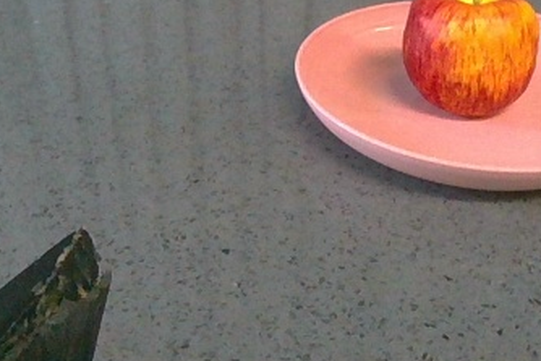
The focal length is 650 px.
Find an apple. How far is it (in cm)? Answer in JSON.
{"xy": [470, 33], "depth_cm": 31.7}
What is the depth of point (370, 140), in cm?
29.3
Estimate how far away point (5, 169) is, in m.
0.319
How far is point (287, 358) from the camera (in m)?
0.220
